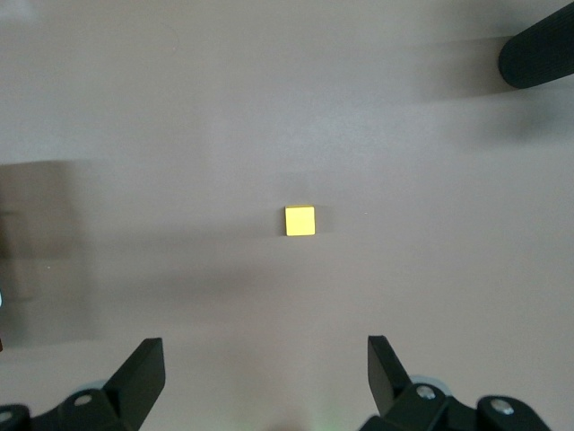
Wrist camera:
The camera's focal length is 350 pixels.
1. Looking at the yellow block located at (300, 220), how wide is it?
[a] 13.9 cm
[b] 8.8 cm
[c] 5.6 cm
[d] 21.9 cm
c
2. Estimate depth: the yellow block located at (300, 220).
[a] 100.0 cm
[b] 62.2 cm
b
